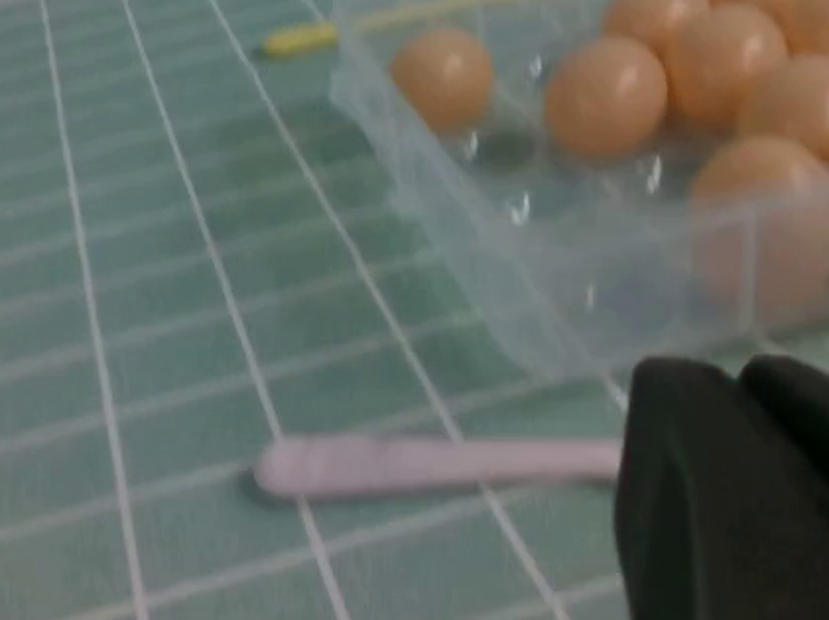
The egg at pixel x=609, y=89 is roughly 1.8 inches across.
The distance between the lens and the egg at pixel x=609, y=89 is 17.9 inches.
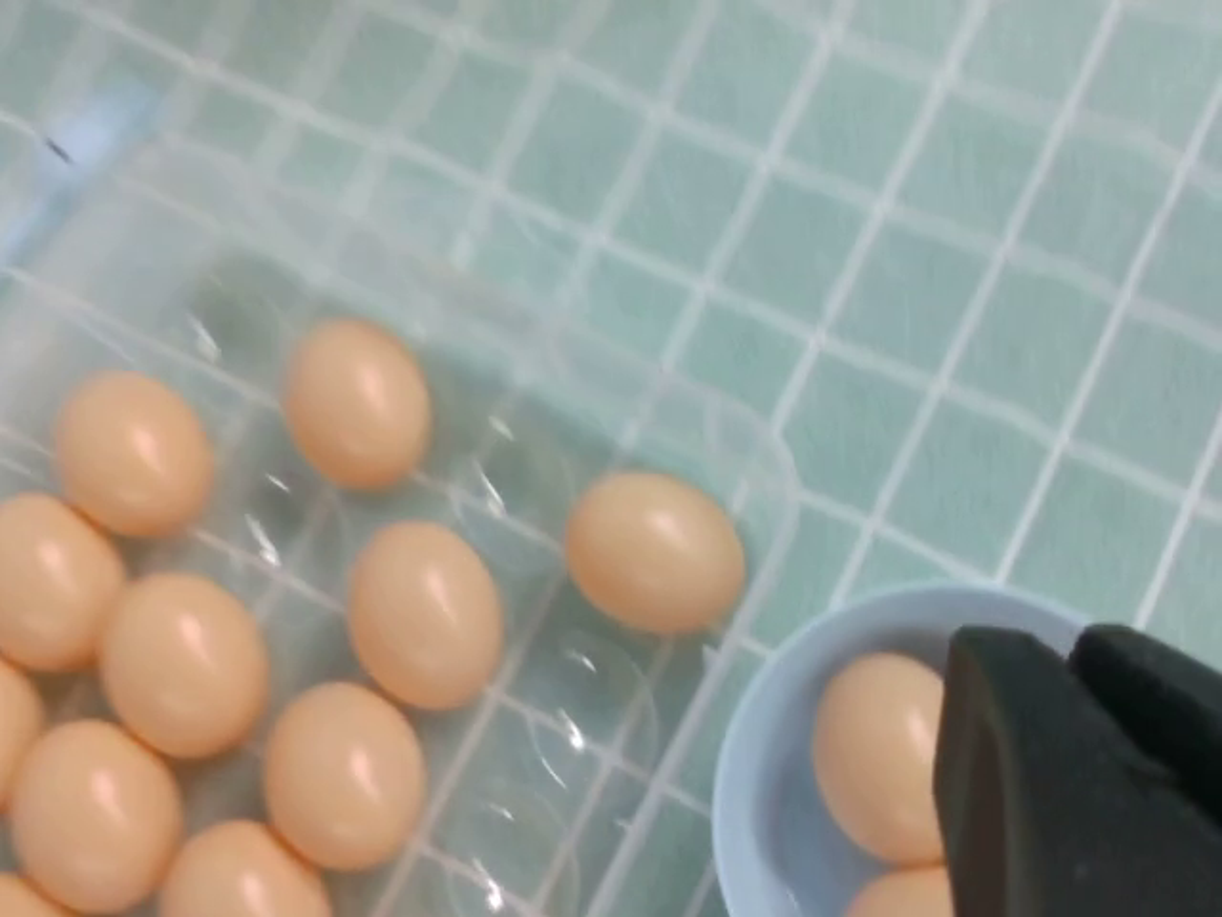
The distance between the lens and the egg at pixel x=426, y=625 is 12.4 inches.
